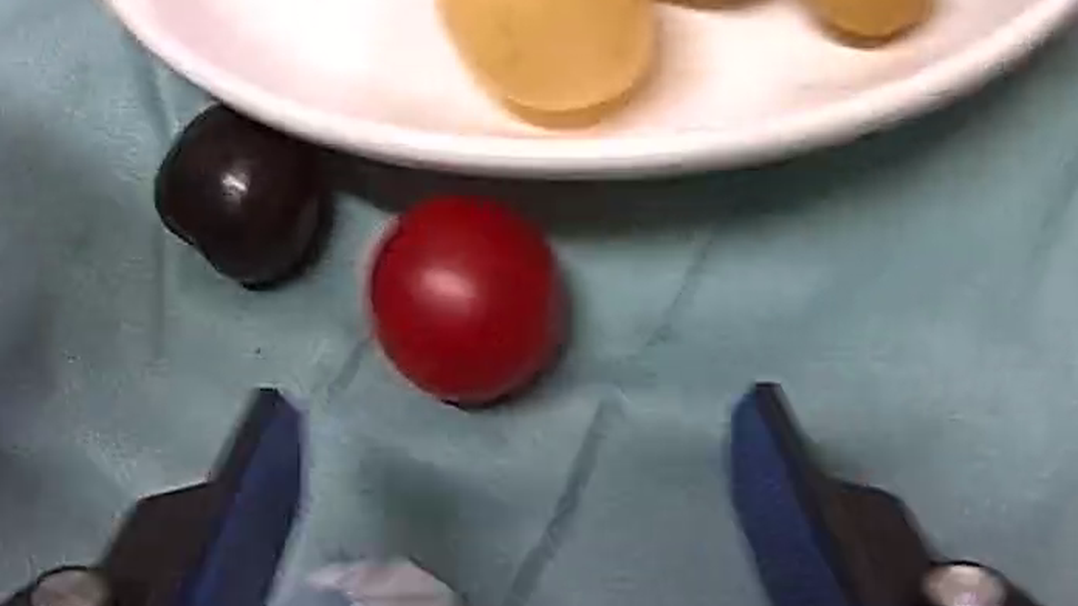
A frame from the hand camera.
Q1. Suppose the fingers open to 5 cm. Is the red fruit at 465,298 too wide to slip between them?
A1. no

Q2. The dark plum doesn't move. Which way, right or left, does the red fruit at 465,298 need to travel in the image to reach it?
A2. left

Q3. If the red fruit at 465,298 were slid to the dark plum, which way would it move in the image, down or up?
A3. up

